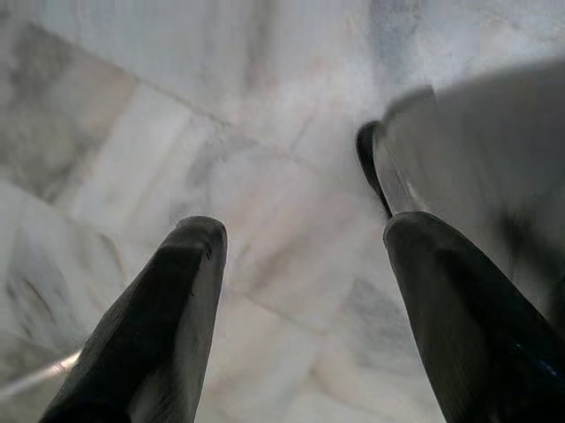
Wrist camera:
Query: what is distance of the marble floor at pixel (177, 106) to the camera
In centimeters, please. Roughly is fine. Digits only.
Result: 63
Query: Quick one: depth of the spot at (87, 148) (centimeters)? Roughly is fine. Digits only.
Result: 68
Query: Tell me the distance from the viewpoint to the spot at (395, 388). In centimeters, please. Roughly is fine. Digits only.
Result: 67
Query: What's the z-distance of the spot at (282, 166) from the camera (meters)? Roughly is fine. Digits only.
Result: 0.62
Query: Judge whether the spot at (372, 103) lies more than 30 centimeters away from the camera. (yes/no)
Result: yes
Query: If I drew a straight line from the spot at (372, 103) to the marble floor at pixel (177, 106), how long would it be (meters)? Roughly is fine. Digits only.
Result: 0.33
